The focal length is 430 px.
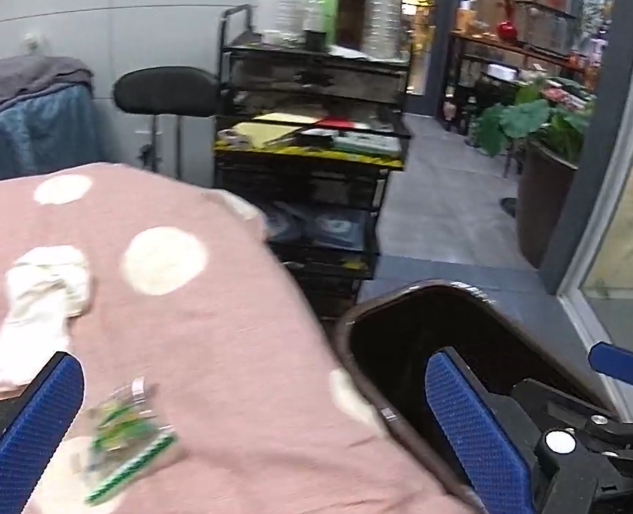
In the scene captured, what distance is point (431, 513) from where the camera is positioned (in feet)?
0.62

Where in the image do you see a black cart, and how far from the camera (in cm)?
(310, 126), 69.0 cm

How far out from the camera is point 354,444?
219mm

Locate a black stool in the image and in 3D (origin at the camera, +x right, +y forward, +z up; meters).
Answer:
[166, 91], at (-0.376, 0.993, 0.423)

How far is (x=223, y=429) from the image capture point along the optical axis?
222 mm

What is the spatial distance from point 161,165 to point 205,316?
104.8cm

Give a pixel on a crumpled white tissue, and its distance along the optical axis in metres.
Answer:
[40,305], 0.270 metres

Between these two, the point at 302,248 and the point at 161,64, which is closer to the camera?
the point at 302,248

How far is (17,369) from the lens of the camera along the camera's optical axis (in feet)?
0.79

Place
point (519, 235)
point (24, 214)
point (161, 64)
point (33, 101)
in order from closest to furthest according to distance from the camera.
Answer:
point (24, 214) < point (33, 101) < point (161, 64) < point (519, 235)

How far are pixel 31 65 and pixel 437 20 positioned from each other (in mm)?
3979

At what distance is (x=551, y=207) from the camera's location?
1808mm

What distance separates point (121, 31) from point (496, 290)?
1631 mm

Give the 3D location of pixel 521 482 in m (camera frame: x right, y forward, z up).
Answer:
(0.040, 0.066, -0.042)

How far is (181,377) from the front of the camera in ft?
0.85

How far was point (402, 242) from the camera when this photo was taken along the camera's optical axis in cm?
208.0

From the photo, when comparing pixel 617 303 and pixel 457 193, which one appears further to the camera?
pixel 457 193

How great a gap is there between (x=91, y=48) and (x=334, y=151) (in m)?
0.95

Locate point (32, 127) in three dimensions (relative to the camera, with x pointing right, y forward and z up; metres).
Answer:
(-0.616, 0.761, 0.282)

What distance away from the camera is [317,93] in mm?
733
